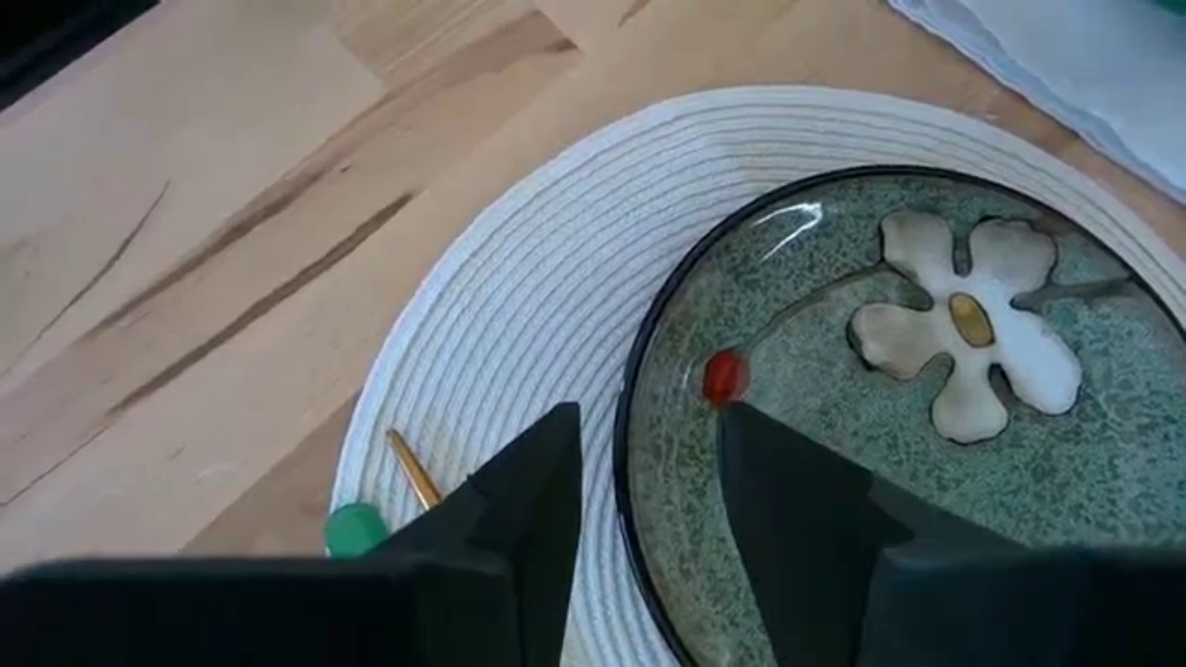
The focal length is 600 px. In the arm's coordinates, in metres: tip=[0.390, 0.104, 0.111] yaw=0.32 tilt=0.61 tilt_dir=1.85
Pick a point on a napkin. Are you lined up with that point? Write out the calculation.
Napkin: pixel (1088, 54)
Going straight down, the gripper lands at: (613, 459)
Offset right in the picture ≈ 0.204 m
Offset up in the picture ≈ 0.168 m
Picture right, in the arm's axes = (cos(yaw), sin(yaw)) = (cos(0.32), sin(0.32)) = (0.949, 0.315)
Picture up, in the arm's axes = (-sin(yaw), cos(yaw)) = (-0.315, 0.949)
Move = offset right × picture right + offset up × picture up = 0.204 × (0.949, 0.315) + 0.168 × (-0.315, 0.949) = (0.141, 0.224) m
Target = tip + move = (0.390, 0.104) + (0.141, 0.224) = (0.531, 0.328) m
Distance to move = √(0.141² + 0.224²) = 0.265 m
Lined up (within 0.02 m)? 0.265 ≥ 0.02, so no
